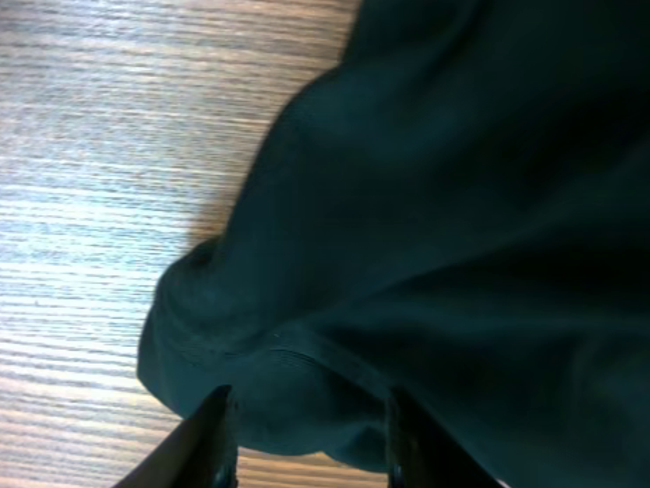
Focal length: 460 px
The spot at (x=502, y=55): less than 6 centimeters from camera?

No.

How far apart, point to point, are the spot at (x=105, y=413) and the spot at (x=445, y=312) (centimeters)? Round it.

13 centimeters.

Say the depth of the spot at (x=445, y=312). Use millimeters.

136 millimeters.

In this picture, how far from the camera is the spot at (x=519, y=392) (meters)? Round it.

0.15 meters.

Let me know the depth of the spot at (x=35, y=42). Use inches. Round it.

4 inches.

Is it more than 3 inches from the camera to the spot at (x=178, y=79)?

Yes.

